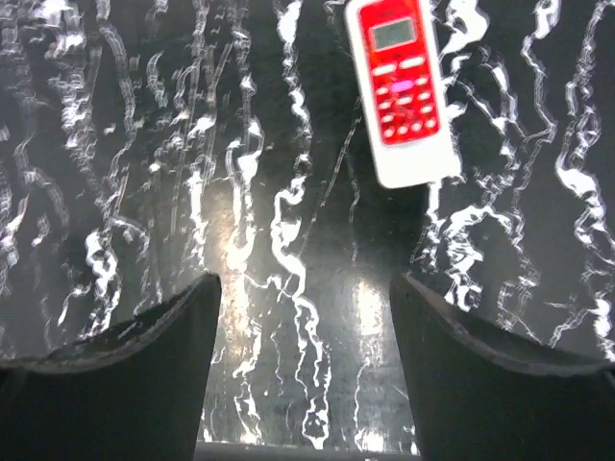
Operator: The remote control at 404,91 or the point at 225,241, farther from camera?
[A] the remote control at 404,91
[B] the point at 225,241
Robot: B
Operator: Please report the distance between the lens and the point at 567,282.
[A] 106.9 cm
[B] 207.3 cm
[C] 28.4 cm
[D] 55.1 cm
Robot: C
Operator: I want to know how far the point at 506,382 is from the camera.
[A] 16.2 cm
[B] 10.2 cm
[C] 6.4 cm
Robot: C
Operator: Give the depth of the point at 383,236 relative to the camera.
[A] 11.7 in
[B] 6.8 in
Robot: A
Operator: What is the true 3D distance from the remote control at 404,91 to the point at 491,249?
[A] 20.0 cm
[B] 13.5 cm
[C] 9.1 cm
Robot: B
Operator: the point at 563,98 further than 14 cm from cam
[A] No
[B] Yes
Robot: B
